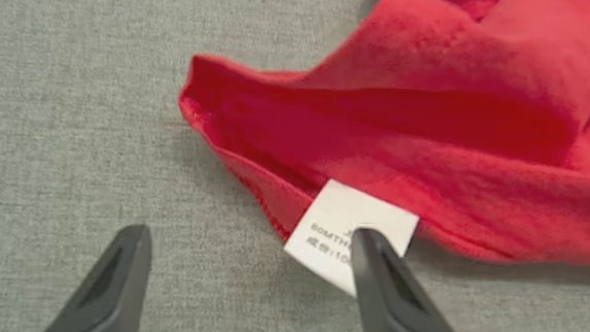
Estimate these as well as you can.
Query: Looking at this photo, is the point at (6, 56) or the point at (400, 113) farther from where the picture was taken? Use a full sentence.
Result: Seen from the camera, of the point at (6, 56) and the point at (400, 113) the further one is the point at (6, 56).
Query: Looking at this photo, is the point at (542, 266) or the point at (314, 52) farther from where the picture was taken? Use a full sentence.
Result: Seen from the camera, of the point at (542, 266) and the point at (314, 52) the further one is the point at (314, 52).
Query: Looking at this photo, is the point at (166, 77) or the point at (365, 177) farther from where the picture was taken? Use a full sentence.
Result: Seen from the camera, of the point at (166, 77) and the point at (365, 177) the further one is the point at (166, 77).
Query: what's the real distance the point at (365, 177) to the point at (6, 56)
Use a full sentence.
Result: The real-world distance between the point at (365, 177) and the point at (6, 56) is approximately 12.5 cm.
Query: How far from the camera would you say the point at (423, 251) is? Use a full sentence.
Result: The point at (423, 251) appears at a camera distance of 15.3 cm.
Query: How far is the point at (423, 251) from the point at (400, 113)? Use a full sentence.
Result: Measured in 3D, the distance from the point at (423, 251) to the point at (400, 113) is 4.5 cm.
